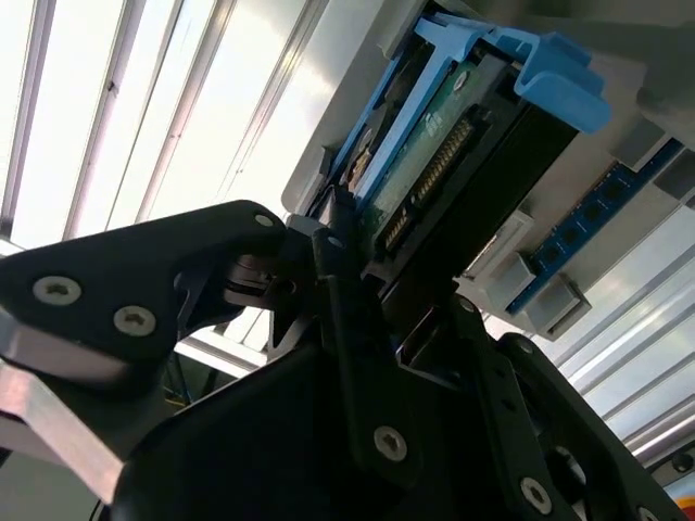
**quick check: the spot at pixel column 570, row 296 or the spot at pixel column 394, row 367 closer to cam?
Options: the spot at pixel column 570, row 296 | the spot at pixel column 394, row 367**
the spot at pixel column 394, row 367

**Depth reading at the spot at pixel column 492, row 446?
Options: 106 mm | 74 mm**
74 mm

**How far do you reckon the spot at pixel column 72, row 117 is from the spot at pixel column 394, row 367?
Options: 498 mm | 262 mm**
262 mm

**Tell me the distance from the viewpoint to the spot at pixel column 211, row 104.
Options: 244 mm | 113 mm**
244 mm

